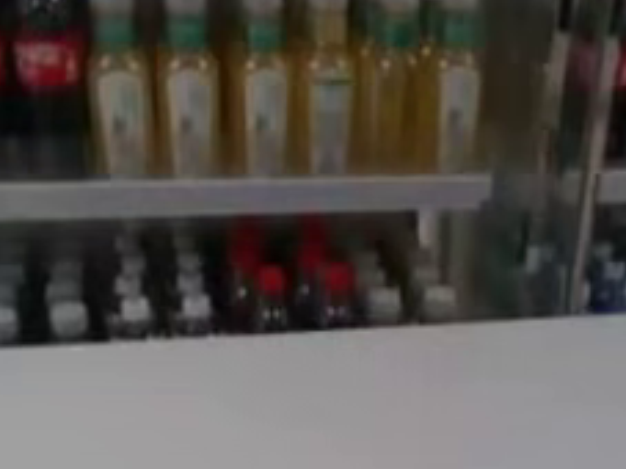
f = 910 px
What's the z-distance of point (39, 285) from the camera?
112.1 centimetres
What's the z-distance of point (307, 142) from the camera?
101.4 centimetres
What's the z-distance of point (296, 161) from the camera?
102.4 centimetres
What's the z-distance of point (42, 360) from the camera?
44.7 centimetres
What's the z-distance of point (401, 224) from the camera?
127.6 centimetres
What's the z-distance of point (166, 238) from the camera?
121.3 centimetres
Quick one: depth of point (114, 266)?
116.4 centimetres
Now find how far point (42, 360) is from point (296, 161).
60.4 centimetres
